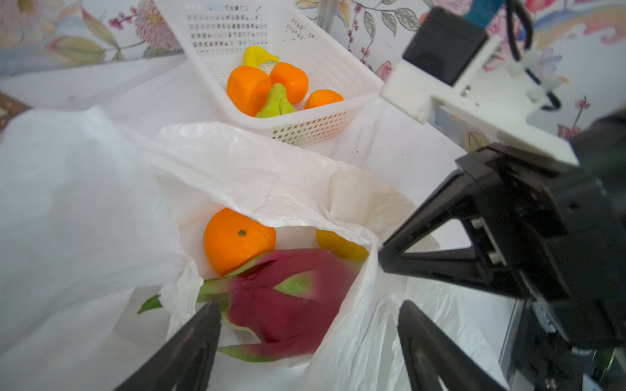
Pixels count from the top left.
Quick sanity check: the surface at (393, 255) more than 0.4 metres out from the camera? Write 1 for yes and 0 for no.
0
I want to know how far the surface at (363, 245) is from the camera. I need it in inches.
6.8 inches
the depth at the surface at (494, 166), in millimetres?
122 millimetres
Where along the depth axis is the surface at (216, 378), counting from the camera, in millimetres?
195 millimetres
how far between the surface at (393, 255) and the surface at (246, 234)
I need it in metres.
0.144 metres
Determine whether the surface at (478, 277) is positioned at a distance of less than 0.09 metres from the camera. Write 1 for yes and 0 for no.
0
